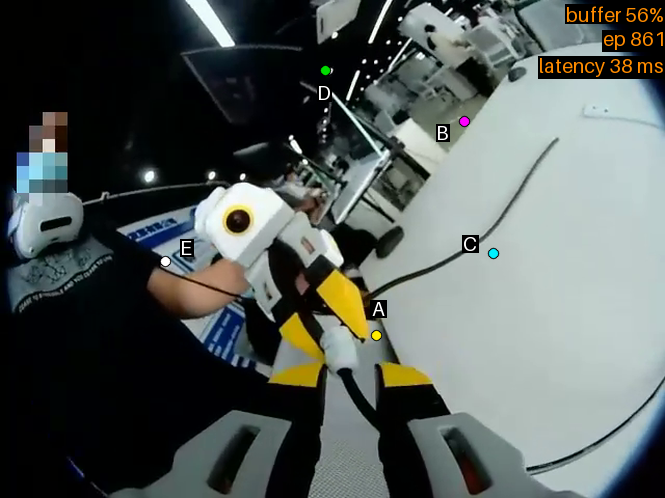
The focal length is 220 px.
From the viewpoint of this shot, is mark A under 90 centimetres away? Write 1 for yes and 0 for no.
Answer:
1
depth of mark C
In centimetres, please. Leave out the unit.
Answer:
26.5
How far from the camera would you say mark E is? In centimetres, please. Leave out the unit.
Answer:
157.9
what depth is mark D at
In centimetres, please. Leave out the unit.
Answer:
325.6
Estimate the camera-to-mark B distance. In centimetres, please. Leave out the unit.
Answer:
238.9
